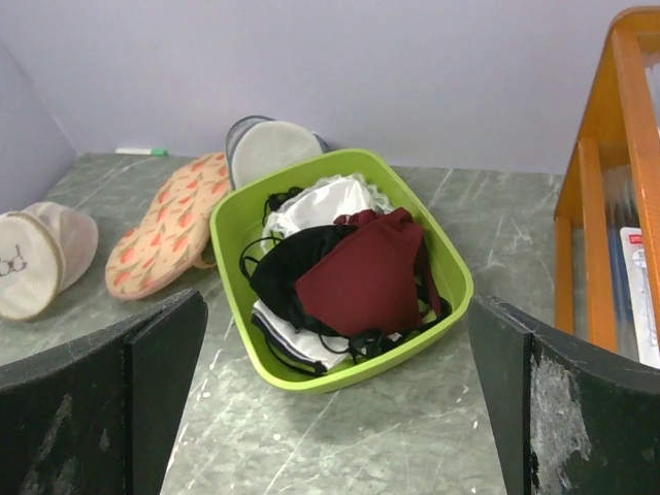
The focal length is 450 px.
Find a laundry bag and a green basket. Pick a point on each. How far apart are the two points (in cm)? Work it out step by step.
Laundry bag: pixel (39, 241), depth ≈ 63.9 cm
Green basket: pixel (236, 219), depth ≈ 67.9 cm
Difference across the image ≈ 27.8 cm
Depth difference = 67.9 - 63.9 = 4.0 cm
Total distance = √(difference across the image² + depth difference²) = √(27.8² + 4.0²) = 28.1 cm
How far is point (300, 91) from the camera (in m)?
0.730
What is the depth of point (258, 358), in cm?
49.7
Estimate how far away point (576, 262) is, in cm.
59.9
